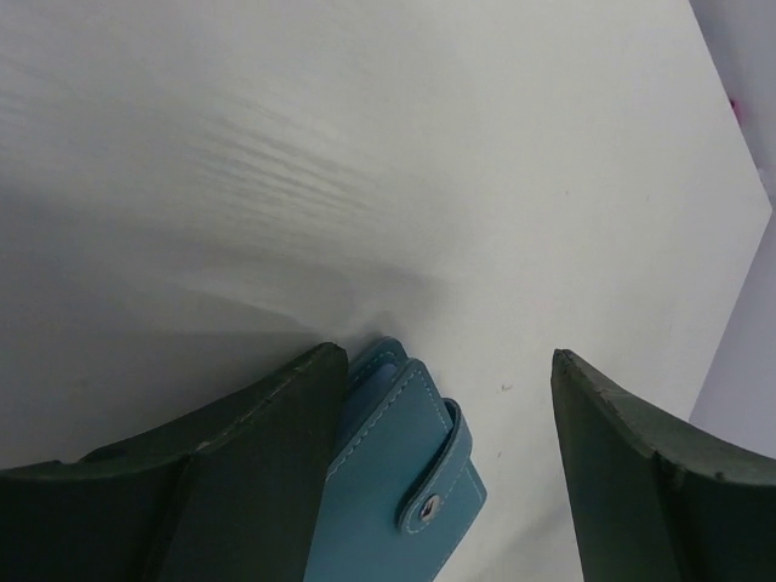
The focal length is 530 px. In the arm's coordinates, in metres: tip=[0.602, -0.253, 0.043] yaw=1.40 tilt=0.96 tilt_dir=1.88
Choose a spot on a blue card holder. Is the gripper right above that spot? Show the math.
Blue card holder: at (403, 491)
Going straight down, the gripper lands at: (384, 327)
Gap right in the picture ≈ -0.014 m, ignoring height (the point only appears right of the landing spot because of the viewpoint)
Gap up in the picture ≈ -0.049 m
Picture right, in the arm's axes = (cos(yaw), sin(yaw)) = (cos(1.40), sin(1.40)) = (0.170, 0.985)
Picture up, in the arm's axes = (-sin(yaw), cos(yaw)) = (-0.985, 0.170)
Move = gap right × picture right + gap up × picture up = -0.014 × (0.170, 0.985) + (-0.049) × (-0.985, 0.170) = (0.046, -0.022) m
Goal = tip + move = (0.602, -0.253) + (0.046, -0.022) = (0.648, -0.275) m
Length of the move = √(0.046² + (-0.022)²) = 0.051 m
Lined up (within 0.02 m)? 0.051 ≥ 0.02, so no
